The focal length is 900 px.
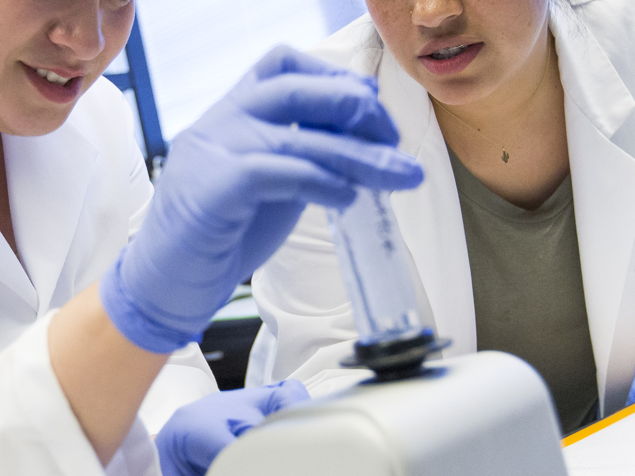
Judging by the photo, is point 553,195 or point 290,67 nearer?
point 290,67

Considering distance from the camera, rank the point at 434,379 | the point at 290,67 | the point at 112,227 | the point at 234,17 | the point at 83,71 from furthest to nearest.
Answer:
the point at 234,17
the point at 112,227
the point at 83,71
the point at 290,67
the point at 434,379

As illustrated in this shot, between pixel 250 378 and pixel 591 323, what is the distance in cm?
50

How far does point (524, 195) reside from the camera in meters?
1.37

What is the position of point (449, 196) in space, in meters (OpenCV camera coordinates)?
(0.18, -0.06, 1.28)

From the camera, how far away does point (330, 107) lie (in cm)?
58

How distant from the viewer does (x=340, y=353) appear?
3.75ft

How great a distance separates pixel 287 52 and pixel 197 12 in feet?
11.5

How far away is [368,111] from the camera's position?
1.89 ft

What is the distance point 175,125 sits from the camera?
13.7ft

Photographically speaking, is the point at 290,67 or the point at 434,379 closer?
the point at 434,379

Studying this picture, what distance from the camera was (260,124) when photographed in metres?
0.58

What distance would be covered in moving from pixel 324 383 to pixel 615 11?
27.6 inches

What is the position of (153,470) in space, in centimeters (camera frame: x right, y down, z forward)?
(-12, 17, 65)

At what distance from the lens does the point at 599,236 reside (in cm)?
128

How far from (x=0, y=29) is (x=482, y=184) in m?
0.74

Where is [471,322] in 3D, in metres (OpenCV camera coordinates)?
(0.21, 0.12, 1.29)

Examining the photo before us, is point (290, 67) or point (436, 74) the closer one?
point (290, 67)

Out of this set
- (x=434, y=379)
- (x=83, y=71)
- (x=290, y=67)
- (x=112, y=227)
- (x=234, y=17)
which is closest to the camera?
(x=434, y=379)

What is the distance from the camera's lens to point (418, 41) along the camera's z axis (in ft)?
3.84

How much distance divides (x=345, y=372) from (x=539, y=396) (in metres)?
0.57

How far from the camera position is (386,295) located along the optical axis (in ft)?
1.82

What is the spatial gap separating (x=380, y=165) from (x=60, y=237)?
0.59m
